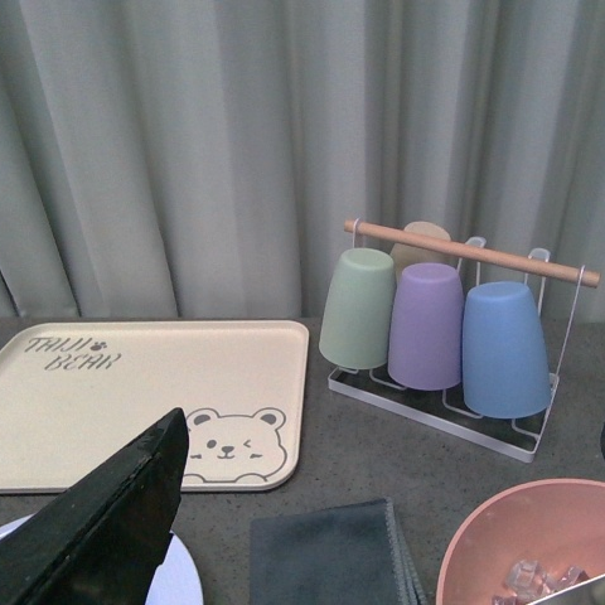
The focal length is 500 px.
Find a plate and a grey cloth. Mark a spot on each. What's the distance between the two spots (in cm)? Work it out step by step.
Plate: pixel (174, 585), depth ~ 34.7 cm
Grey cloth: pixel (342, 555), depth ~ 37.9 cm
Offset across the image ~ 11.7 cm
Depth offset = 37.9 - 34.7 = 3.2 cm
Distance = sqrt(offset across the image**2 + depth offset**2) = sqrt(11.7**2 + 3.2**2) = 12.1 cm
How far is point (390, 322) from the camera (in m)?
0.491
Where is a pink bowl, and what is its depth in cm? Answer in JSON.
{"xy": [555, 522], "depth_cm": 33.9}
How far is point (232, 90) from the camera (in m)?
0.551
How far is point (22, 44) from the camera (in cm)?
54.4
